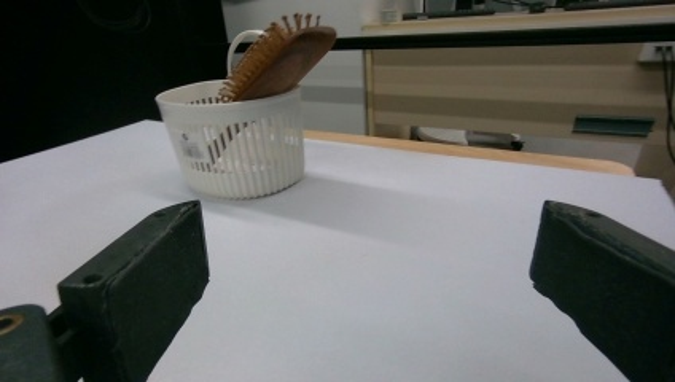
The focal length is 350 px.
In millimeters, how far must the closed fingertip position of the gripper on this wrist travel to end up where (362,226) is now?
188

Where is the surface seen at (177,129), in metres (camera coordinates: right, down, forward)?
(-0.156, -0.060, 0.338)

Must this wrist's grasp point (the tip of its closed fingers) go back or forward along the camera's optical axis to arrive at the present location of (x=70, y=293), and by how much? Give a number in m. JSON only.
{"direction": "back", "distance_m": 0.056}

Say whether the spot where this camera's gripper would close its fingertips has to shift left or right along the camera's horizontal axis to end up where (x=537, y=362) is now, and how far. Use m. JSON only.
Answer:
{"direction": "right", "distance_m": 0.093}

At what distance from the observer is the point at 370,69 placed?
4.875ft

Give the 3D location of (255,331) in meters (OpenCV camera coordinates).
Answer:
(-0.048, 0.084, 0.205)

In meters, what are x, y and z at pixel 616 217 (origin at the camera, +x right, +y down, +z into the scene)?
(0.229, 0.022, 0.281)

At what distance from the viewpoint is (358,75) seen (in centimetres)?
151.2

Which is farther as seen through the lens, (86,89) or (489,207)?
(86,89)

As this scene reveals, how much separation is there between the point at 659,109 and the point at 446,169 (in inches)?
46.74

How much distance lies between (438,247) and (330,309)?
10.0cm

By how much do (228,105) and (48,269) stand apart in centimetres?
19.6

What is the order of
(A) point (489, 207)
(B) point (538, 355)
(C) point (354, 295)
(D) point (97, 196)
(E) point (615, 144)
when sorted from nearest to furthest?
(B) point (538, 355)
(C) point (354, 295)
(A) point (489, 207)
(D) point (97, 196)
(E) point (615, 144)

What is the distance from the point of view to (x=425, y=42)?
3.436 feet

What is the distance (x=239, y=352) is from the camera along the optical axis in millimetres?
192

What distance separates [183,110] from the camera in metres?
0.318

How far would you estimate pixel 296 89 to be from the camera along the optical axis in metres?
0.347

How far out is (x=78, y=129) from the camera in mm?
1364

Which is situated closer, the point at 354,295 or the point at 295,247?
the point at 354,295

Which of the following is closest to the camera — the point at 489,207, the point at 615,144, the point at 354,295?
the point at 354,295

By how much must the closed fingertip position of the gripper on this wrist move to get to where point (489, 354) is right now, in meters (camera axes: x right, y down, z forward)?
(0.072, 0.079, 0.068)

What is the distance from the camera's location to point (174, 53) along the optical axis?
1517 millimetres

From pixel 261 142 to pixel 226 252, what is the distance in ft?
0.366

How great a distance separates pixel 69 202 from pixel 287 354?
1.117ft

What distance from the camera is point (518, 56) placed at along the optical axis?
4.005ft

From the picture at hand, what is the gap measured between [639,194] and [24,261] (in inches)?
21.10

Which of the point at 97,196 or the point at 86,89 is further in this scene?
the point at 86,89
